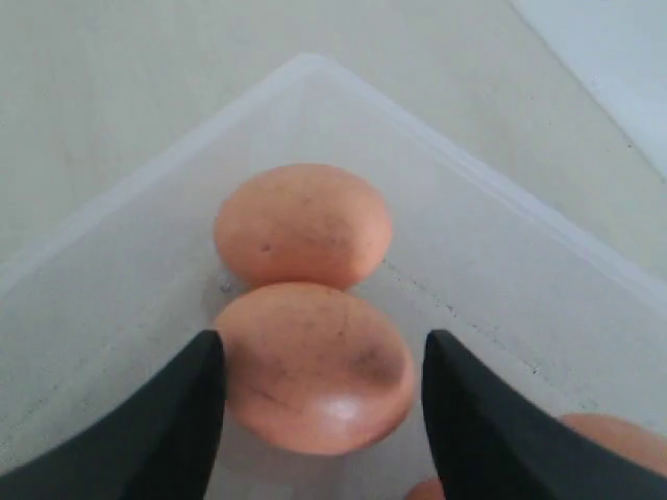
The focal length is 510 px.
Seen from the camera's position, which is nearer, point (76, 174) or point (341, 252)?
point (341, 252)

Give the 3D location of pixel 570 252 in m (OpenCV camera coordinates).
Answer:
(0.109, 0.010, 0.235)

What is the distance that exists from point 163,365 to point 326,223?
0.066 m

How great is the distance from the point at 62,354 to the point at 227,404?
65 mm

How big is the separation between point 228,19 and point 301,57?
0.040 m

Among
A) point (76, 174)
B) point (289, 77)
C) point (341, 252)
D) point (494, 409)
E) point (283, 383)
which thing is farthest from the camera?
point (289, 77)

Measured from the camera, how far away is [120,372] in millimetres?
150

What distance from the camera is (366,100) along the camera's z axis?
0.829ft

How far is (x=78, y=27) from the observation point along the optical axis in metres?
0.220

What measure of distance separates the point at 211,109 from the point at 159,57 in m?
0.034

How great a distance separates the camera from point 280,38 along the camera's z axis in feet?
0.848

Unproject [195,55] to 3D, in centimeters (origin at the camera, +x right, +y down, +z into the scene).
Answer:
(-6.1, -7.9, 23.3)

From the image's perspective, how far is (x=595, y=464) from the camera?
0.066 m

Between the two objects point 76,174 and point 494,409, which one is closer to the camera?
point 494,409

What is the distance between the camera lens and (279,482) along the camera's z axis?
15.0 centimetres

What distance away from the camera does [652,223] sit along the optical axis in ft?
0.878

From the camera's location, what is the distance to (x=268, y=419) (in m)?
0.112
